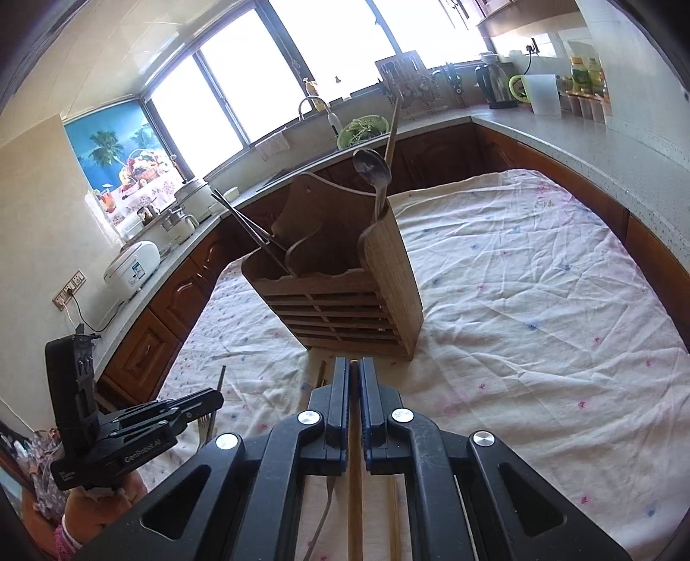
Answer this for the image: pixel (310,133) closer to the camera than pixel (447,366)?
No
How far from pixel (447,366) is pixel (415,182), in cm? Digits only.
110
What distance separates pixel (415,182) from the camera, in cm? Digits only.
113
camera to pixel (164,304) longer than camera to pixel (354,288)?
Yes
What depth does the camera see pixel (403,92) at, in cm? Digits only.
111
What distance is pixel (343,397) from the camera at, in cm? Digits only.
9
